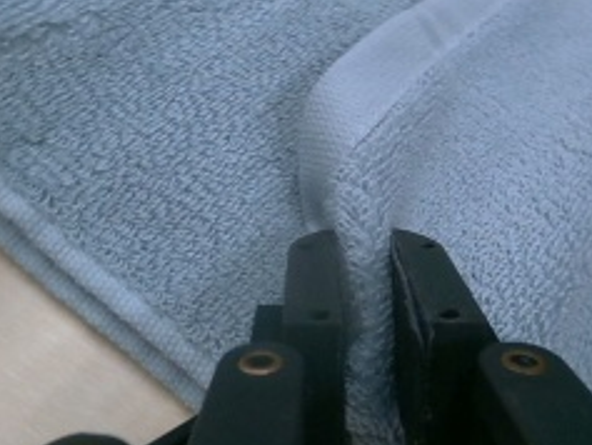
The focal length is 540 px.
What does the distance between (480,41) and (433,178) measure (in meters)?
0.073

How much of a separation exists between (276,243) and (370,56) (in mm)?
75

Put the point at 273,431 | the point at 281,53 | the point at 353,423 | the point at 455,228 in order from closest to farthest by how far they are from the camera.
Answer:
the point at 273,431 → the point at 353,423 → the point at 455,228 → the point at 281,53

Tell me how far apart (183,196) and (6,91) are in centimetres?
4.2

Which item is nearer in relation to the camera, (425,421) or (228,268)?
(425,421)

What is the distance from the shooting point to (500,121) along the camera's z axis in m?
0.157

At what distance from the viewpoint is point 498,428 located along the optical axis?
0.060 m

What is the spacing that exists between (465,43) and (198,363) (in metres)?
0.136

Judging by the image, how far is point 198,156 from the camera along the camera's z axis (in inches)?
4.75

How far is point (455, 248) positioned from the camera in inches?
4.48

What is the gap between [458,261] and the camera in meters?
0.111

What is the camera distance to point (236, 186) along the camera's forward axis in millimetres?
118

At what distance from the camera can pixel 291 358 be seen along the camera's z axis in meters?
0.069

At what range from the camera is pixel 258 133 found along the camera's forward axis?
13.3cm

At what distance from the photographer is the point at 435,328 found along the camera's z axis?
72 millimetres

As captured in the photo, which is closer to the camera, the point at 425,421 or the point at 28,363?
the point at 425,421

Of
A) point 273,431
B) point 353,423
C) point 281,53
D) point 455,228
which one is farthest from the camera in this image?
point 281,53

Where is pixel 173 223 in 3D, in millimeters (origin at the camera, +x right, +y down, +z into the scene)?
(-24, 0, 107)

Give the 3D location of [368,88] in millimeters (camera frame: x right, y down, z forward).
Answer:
(19, -35, 141)

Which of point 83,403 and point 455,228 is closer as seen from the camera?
point 83,403

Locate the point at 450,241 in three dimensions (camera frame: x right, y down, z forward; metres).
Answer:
(0.033, 0.004, 0.116)

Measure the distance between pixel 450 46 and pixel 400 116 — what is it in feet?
0.172

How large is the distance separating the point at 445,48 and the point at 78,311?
0.133 meters
